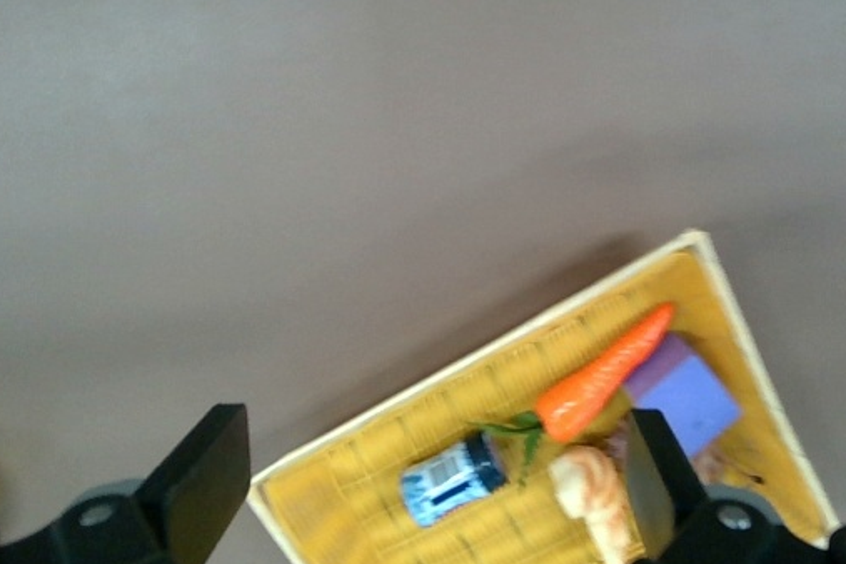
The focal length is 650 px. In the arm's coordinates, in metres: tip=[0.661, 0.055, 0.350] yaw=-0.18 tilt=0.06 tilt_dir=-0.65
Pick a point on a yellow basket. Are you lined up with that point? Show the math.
Yellow basket: pixel (326, 501)
Going straight down, the gripper lands at: (447, 200)
Gap right in the picture ≈ -0.105 m
Gap up in the picture ≈ -0.246 m
Picture right, in the arm's axes = (cos(yaw), sin(yaw)) = (cos(-0.18), sin(-0.18)) = (0.984, -0.179)
Picture up, in the arm's axes = (-sin(yaw), cos(yaw)) = (0.179, 0.984)
Move = gap right · picture right + gap up · picture up = -0.105 · (0.984, -0.179) + (-0.246) · (0.179, 0.984) = (-0.147, -0.223) m
Goal = tip + move = (0.661, 0.055) + (-0.147, -0.223) = (0.514, -0.168) m
Distance to move = √((-0.147)² + (-0.223)²) = 0.267 m
Lined up (within 0.02 m)? 0.267 ≥ 0.02, so no
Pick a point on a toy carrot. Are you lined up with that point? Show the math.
Toy carrot: pixel (578, 397)
Going straight down, the gripper lands at: (447, 200)
Gap right in the picture ≈ 0.099 m
Gap up in the picture ≈ -0.156 m
Picture right, in the arm's axes = (cos(yaw), sin(yaw)) = (cos(-0.18), sin(-0.18)) = (0.984, -0.179)
Picture up, in the arm's axes = (-sin(yaw), cos(yaw)) = (0.179, 0.984)
Move = gap right · picture right + gap up · picture up = 0.099 · (0.984, -0.179) + (-0.156) · (0.179, 0.984) = (0.069, -0.171) m
Goal = tip + move = (0.661, 0.055) + (0.069, -0.171) = (0.730, -0.116) m
Distance to move = √(0.069² + (-0.171)²) = 0.184 m
Lined up (within 0.02 m)? 0.184 ≥ 0.02, so no
